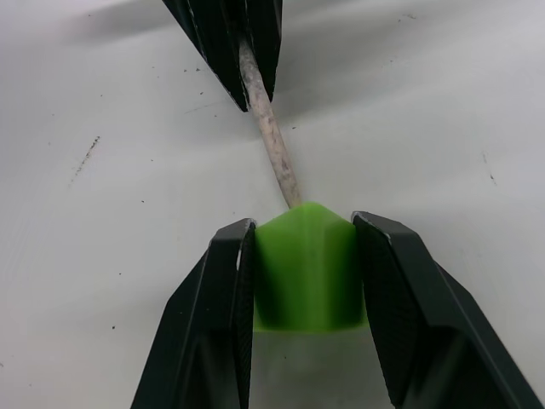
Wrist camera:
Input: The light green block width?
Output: I'd put it at 2.7 cm.
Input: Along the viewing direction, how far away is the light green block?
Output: Maybe 7.9 cm.
